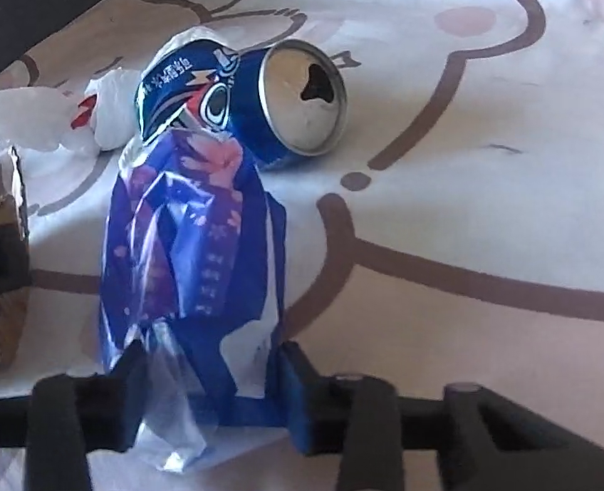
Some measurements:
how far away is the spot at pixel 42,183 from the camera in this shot 31.6 centimetres.
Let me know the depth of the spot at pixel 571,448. Approximately 6.8 centimetres.
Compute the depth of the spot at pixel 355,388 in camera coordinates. Somewhere near 9.6 centimetres.
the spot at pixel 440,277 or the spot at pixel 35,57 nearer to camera The spot at pixel 440,277 is the nearer one.
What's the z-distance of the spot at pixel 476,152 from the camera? Maybe 21.8 centimetres.
